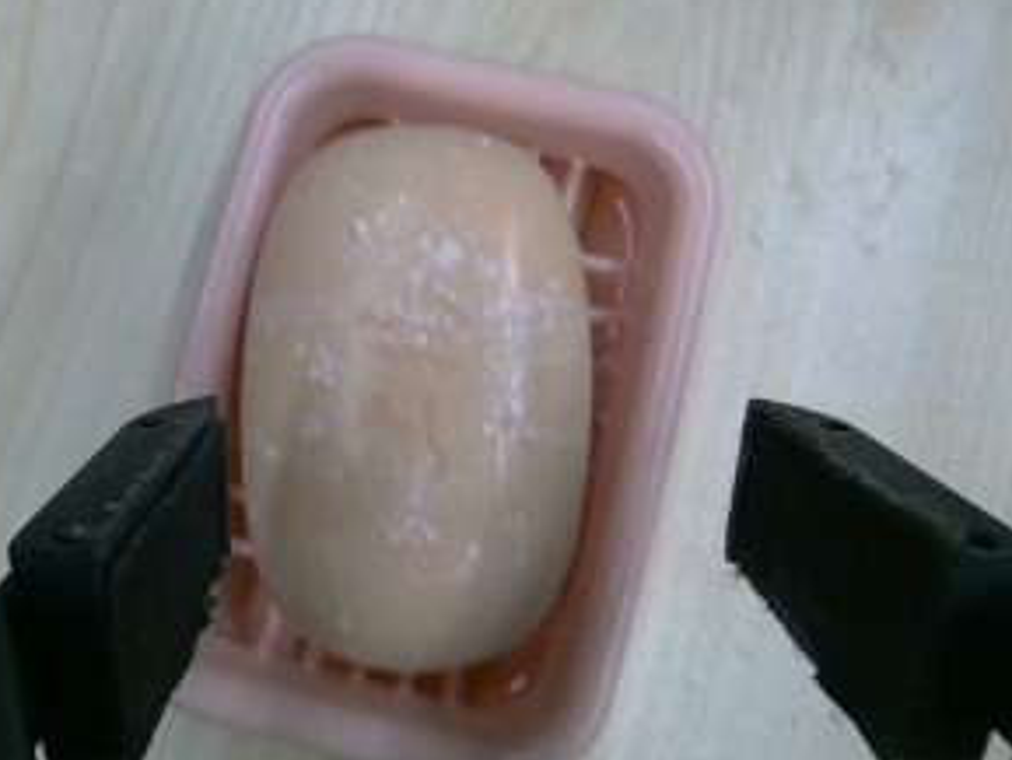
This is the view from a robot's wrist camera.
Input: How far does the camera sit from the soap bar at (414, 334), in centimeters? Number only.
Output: 11.7
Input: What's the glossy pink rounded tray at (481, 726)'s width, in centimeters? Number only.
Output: 8.4
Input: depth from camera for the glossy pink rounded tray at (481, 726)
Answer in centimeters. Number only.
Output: 12.8
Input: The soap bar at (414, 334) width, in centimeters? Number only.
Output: 5.6
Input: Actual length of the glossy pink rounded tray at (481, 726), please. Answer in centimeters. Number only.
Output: 12.3
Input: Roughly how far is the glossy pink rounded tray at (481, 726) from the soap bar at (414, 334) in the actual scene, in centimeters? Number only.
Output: 6.7
